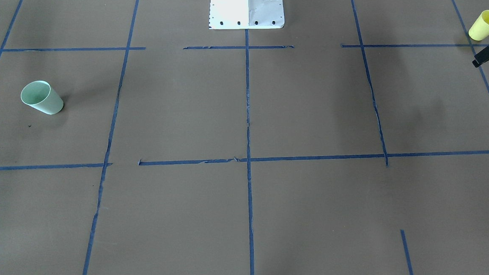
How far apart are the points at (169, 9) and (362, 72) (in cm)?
71.7
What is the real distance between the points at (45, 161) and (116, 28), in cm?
48.7
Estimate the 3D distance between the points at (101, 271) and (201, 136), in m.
0.409
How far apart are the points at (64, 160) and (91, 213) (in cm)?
17.8
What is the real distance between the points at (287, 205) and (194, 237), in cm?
25.3
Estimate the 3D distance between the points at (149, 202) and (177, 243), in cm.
13.3
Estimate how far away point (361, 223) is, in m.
0.775
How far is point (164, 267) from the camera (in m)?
0.716
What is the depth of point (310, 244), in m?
0.750
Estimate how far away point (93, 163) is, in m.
0.813
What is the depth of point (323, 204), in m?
0.789
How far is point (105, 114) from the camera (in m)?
0.873
